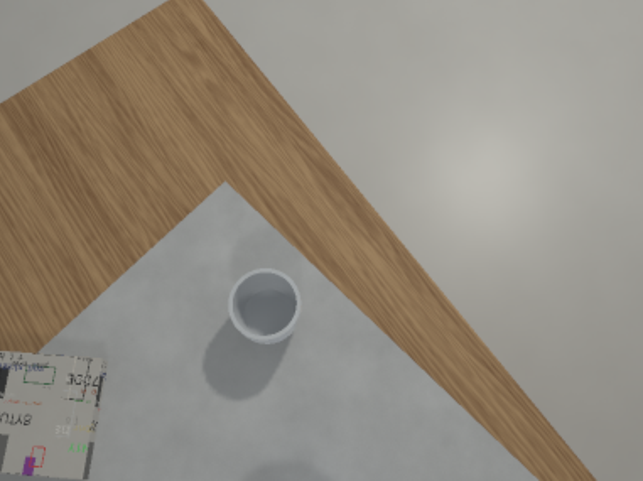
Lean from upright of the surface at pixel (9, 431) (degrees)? 90°
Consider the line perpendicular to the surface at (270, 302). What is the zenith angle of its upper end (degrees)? 0°
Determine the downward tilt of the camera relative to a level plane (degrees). 72°
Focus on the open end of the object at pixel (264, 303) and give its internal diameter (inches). 2 inches
